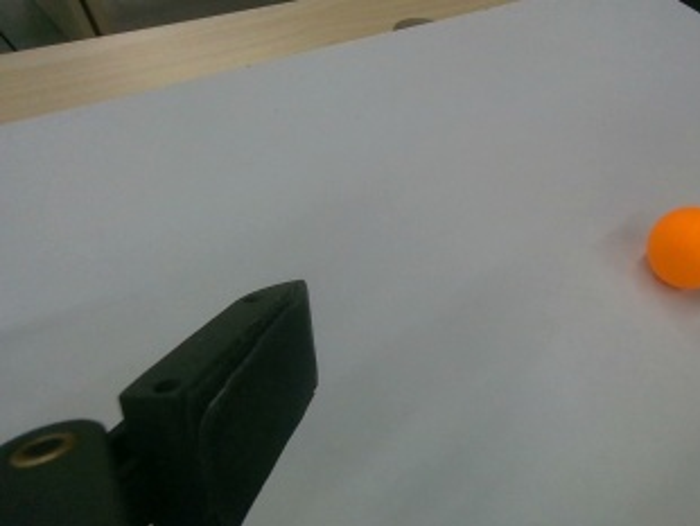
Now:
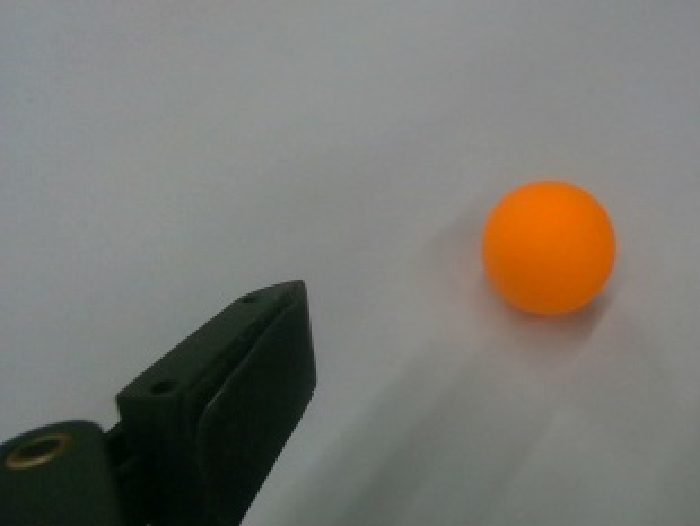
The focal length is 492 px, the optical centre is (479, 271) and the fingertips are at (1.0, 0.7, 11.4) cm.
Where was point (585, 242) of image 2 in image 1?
out of view
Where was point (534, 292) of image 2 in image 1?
[681, 270]
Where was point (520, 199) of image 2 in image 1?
[677, 215]
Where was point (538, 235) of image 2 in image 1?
[689, 236]
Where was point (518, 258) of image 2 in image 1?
[675, 249]
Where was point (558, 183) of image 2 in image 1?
out of view
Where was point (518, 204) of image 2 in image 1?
[676, 218]
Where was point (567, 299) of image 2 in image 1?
[699, 279]
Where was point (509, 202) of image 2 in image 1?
[669, 216]
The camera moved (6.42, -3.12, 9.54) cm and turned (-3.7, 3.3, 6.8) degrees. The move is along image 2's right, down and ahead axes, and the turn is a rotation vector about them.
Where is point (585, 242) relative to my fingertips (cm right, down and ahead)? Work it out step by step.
Match in image 1: out of view, so can't triangulate
Estimated depth ≈ 13.3 cm
Right of the camera = (x − centre x) × depth ÷ focal length = (585 − 479) × 13.3 ÷ 492 = 2.9 cm
Down from the camera = (y − centre y) × depth ÷ focal length = (242 − 271) × 13.3 ÷ 492 = -0.8 cm
From the fingertips = (right, down, depth) − fingertips = (2.9, -0.8, 13.3) − (1.0, 0.7, 11.4) = (1.9, -1.5, 1.9) cm
Between the fingers? no
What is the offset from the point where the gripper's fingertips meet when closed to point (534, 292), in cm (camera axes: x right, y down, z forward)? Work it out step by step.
Match in image 1: (681, 270)
Lens distortion: small
Without the rotation = (681, 270) rotated by (3.7, -3.3, -6.8) degrees = (646, 217)
Parallax in x = 646 − 534 = 112 px
Pixels from centre = 646 − 479 = 167 px
Depth = (focal length × move right − pixels from centre × move ahead) ÷ parallax = (492 × 6.42 − 167 × 9.54) ÷ 112 = (3158.64 − 1593.18) ÷ 112 = 1565.46 ÷ 112 = 14.0 cm
Right of the camera = (x − centre x) × depth ÷ focal length = (534 − 479) × 14.0 ÷ 492 = 1.6 cm
Down from the camera = (y − centre y) × depth ÷ focal length = (292 − 271) × 14.0 ÷ 492 = 0.6 cm
From the fingertips = (right, down, depth) − fingertips = (1.6, 0.6, 14.0) − (1.0, 0.7, 11.4) = (0.6, -0.1, 2.6) cm
Between the fingers? no
